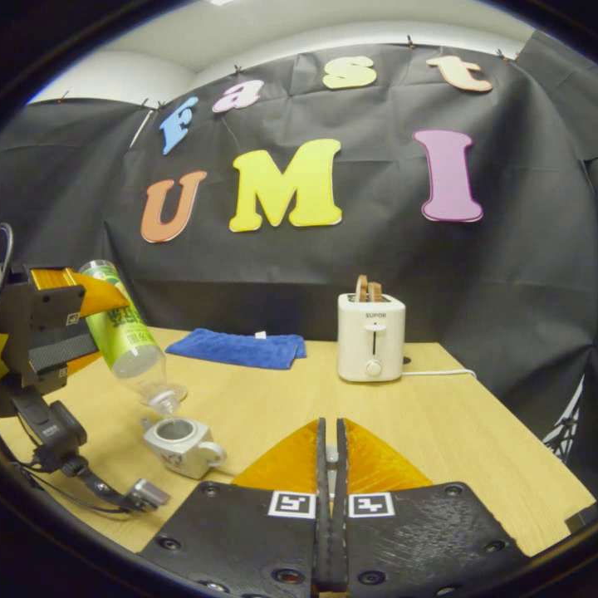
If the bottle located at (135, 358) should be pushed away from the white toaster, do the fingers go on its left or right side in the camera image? Right.
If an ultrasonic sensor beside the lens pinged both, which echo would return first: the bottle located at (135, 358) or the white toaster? The bottle.
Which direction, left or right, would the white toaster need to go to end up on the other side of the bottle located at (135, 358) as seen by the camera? Left.
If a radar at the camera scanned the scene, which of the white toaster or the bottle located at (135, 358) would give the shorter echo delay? The bottle.
